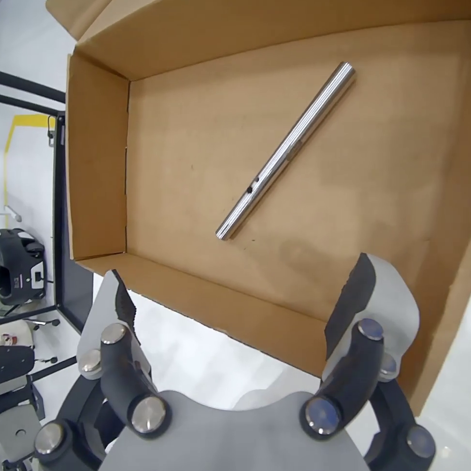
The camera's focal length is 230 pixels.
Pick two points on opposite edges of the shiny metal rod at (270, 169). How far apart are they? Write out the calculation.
Actual size: about 16.4 cm
Opposite edges: (218, 238), (351, 66)
Size in pixels = sqrt((351 - 218)^2 + (238 - 66)^2) = 217 px
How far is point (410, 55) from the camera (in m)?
0.132
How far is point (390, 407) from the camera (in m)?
0.071
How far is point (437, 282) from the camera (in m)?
0.111
